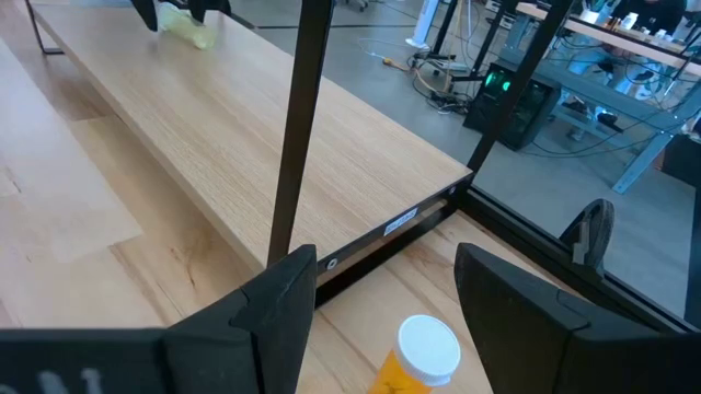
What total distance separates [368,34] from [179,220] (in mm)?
4179

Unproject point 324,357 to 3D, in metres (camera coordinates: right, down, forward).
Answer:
(-0.016, 0.086, 0.190)

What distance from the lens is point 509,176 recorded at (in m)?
2.355

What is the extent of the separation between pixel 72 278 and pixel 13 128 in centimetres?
16.9

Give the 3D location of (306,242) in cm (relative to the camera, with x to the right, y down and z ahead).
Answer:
(-2.7, 2.4, 19.4)

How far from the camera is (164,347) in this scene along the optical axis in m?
0.037

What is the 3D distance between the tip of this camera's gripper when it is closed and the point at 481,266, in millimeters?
31

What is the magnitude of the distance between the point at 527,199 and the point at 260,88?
2190 millimetres

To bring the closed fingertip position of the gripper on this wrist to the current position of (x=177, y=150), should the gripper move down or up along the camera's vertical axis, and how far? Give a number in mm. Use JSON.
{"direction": "up", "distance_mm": 50}

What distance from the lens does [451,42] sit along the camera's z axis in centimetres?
352.3

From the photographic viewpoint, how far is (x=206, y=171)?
21.9cm

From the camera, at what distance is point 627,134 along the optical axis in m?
2.887

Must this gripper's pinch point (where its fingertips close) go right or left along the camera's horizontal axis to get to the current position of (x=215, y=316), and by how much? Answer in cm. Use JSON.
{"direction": "left", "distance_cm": 3.5}

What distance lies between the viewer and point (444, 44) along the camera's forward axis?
11.661 ft

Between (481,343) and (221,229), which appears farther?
(221,229)

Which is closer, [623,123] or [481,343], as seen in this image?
[481,343]

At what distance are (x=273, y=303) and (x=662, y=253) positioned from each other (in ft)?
8.961

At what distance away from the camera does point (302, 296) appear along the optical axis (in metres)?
0.087

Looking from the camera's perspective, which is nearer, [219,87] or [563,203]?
[219,87]

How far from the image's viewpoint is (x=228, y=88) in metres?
0.316

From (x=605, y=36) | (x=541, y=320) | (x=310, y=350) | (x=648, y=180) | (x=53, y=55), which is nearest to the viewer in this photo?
(x=541, y=320)

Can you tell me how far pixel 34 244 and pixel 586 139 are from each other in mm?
3625

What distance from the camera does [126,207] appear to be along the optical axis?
0.788 ft

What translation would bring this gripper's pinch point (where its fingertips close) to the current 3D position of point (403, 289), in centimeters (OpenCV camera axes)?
(2.2, 4.2, 12.7)

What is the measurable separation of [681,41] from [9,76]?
10.158ft

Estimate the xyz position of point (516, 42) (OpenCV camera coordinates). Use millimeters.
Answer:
(1242, -1207, 2693)

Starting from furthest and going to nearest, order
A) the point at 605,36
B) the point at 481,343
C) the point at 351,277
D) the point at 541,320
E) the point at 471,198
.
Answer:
the point at 605,36 → the point at 471,198 → the point at 351,277 → the point at 481,343 → the point at 541,320
